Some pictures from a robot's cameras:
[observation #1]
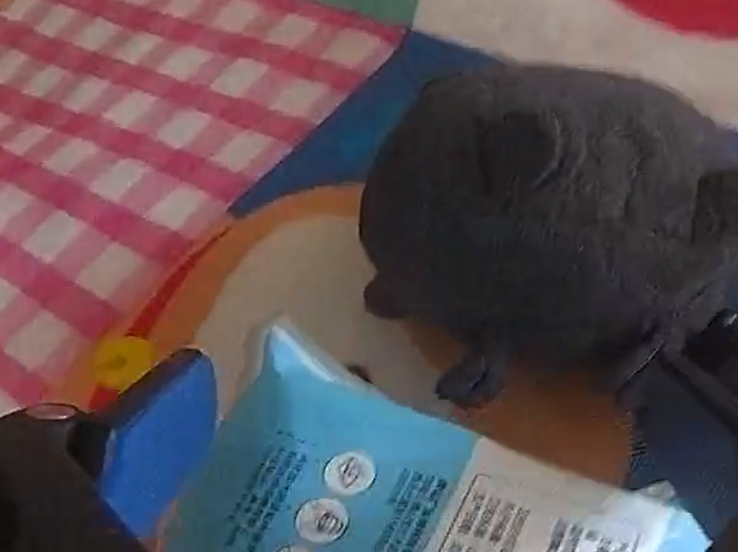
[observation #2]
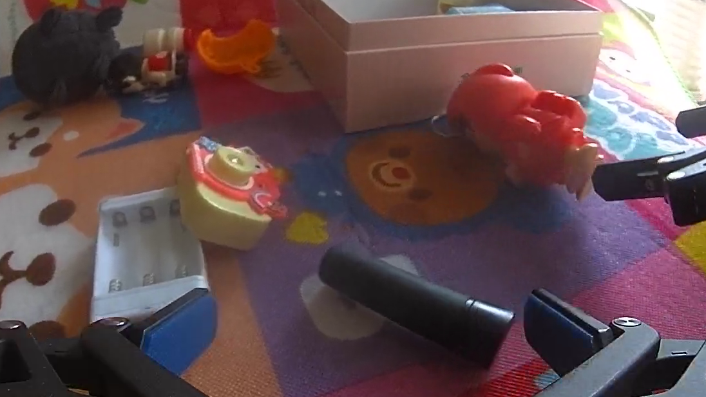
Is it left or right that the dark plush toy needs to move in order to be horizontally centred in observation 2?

Right.

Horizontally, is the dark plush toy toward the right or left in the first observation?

Right.

